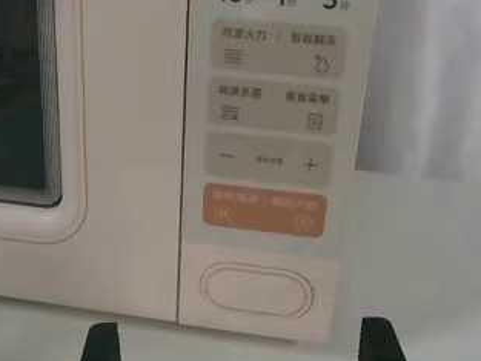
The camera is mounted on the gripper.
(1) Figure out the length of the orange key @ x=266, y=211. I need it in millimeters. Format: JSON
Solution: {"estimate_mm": 56}
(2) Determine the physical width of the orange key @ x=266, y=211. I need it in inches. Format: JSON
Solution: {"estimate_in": 0.8}
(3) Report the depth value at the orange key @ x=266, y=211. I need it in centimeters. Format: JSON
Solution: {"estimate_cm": 28.6}
